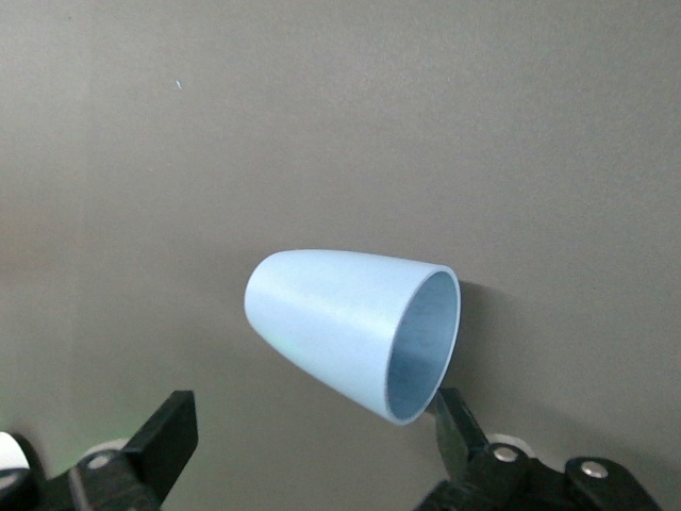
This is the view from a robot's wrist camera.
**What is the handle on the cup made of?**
No handle can be seen on the cup, which has smooth, plain sides.

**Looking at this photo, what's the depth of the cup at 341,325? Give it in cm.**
17.8 centimeters

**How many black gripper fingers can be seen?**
There are two black gripper fingers in view.

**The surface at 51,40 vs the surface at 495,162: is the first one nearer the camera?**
no

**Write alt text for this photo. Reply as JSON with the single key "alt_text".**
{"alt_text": "A pale blue cup lying on its side on a plain grey-brown surface, with black gripper fingers at the bottom edge."}

